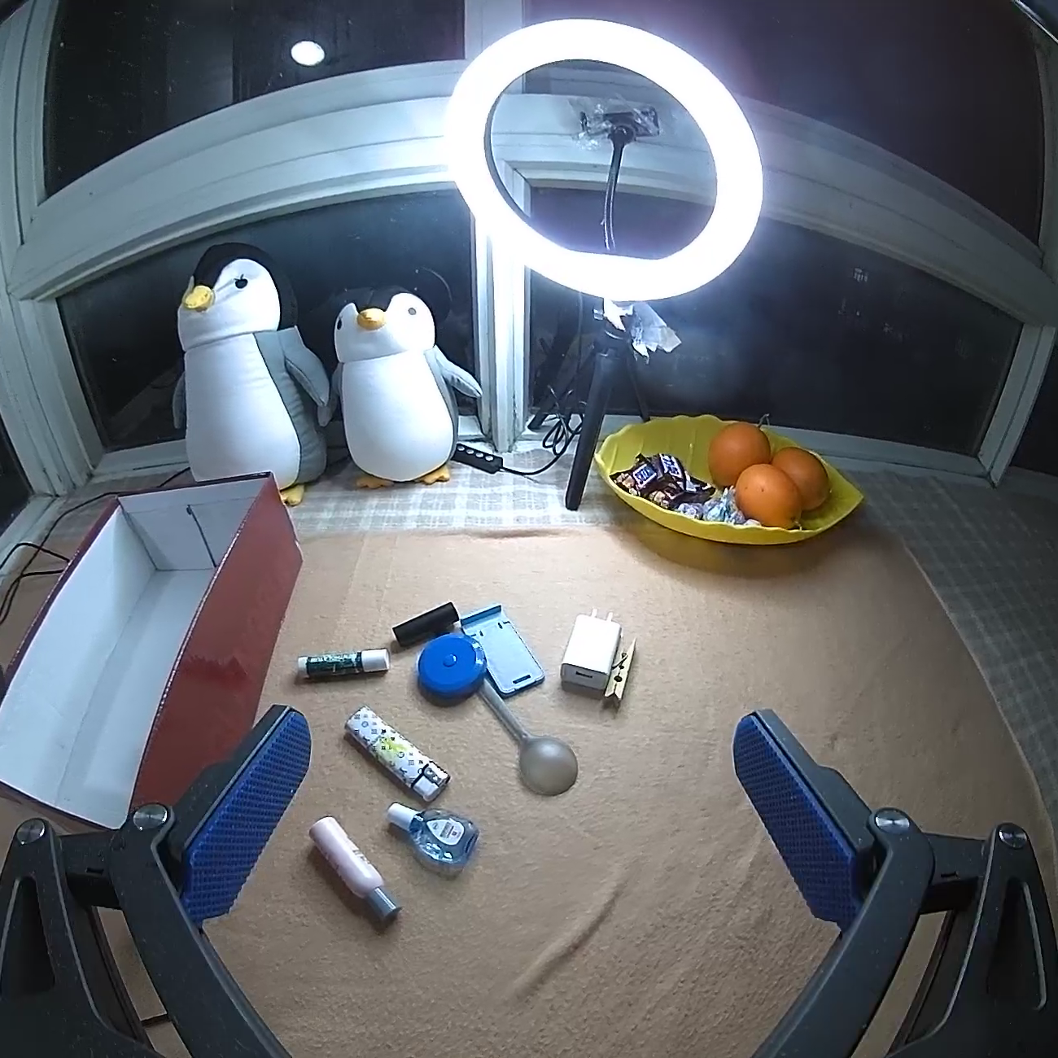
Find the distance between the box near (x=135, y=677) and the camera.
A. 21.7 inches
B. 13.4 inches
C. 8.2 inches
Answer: B
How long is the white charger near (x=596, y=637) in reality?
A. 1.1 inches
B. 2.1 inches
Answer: B
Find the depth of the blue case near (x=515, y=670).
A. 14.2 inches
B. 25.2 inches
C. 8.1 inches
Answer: A
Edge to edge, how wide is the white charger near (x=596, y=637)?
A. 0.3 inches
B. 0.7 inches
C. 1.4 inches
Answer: C
